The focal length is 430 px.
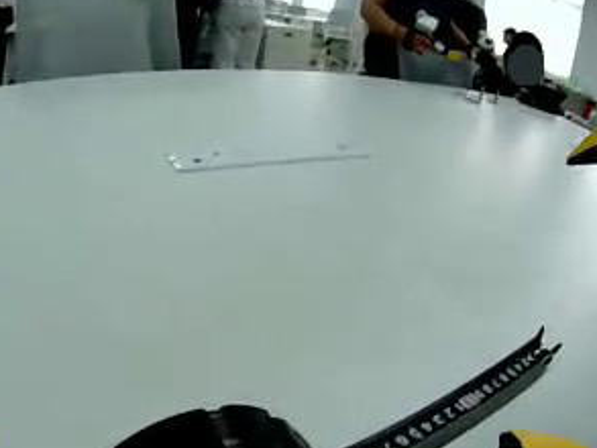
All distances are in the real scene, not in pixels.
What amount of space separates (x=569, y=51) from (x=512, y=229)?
5504mm

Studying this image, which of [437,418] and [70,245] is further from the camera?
[70,245]

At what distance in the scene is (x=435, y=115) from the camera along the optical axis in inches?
41.19

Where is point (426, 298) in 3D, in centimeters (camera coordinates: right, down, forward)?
(11.2, 6.3, 35.8)

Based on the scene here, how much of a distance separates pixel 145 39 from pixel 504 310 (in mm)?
1098

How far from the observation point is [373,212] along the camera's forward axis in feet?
1.594

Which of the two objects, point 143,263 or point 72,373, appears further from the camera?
point 143,263

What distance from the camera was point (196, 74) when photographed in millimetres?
1038

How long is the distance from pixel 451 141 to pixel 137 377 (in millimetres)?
776

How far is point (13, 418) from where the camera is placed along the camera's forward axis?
187mm

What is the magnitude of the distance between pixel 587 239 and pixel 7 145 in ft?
2.840

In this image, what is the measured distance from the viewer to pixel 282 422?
14.5 centimetres

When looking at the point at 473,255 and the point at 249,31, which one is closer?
the point at 473,255

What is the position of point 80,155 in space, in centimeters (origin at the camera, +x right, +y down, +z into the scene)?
(-28.3, -9.3, 51.0)

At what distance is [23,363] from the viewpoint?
224mm

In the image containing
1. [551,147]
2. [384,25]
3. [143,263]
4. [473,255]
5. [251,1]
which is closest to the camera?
[143,263]

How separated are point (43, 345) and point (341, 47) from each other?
549.7cm

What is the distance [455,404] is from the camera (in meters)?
0.244

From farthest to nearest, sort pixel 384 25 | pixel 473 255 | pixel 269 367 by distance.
pixel 384 25
pixel 473 255
pixel 269 367

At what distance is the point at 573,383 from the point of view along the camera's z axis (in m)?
0.284

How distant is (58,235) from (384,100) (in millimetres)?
903

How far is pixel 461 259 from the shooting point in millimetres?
429

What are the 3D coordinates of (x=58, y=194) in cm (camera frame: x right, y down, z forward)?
(-25.7, -3.4, 41.3)
